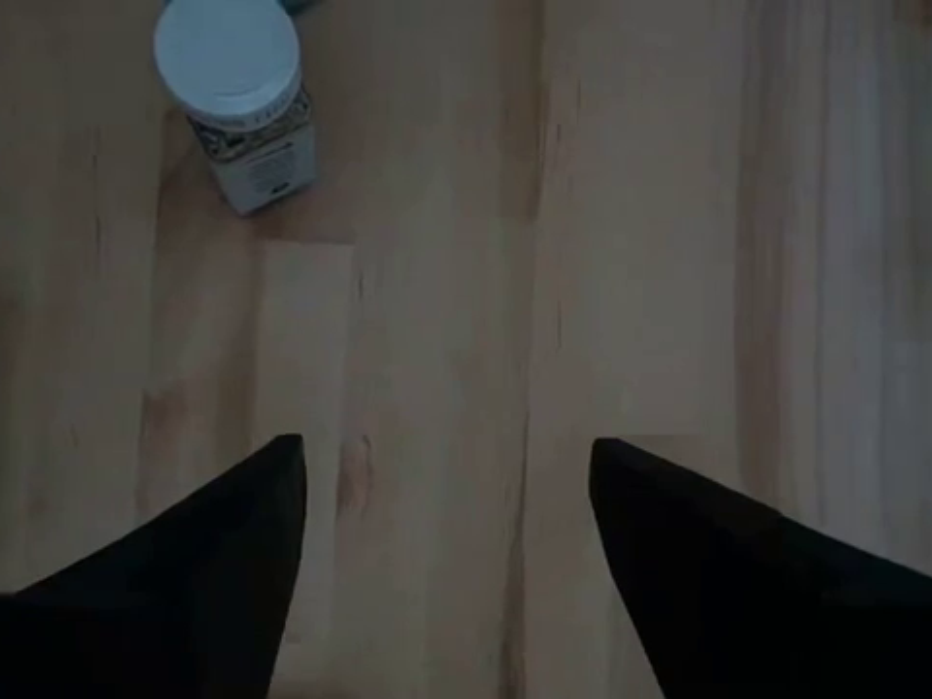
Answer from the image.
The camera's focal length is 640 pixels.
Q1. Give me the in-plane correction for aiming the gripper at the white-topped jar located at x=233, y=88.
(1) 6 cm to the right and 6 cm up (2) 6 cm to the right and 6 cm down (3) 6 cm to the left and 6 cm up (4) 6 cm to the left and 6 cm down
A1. 3

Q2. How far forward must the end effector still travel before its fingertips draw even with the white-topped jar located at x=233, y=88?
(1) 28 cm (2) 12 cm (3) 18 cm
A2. 2

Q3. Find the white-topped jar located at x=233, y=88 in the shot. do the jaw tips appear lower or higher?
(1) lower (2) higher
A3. 1

